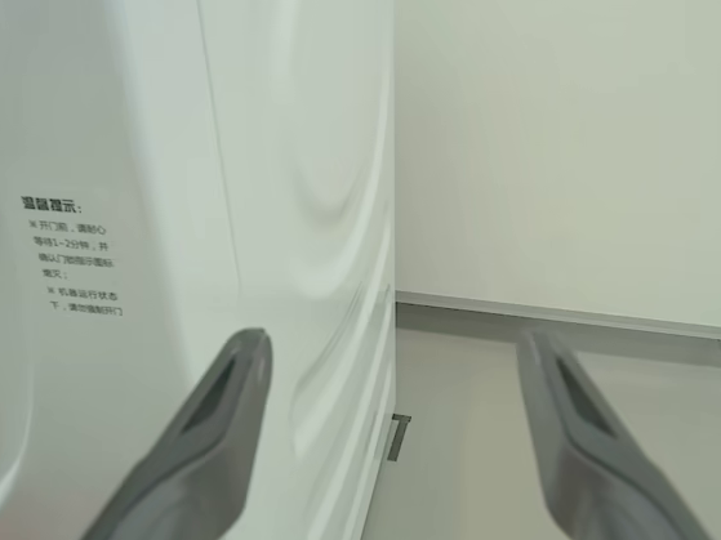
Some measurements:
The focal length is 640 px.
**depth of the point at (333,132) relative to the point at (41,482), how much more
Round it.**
14 cm

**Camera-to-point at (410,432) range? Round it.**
79 cm

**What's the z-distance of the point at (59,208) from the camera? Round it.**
22 cm

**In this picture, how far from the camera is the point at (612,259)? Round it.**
84 cm

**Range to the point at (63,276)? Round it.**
23 cm

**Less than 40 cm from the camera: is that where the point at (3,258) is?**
yes

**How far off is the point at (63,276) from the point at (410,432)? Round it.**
62 cm

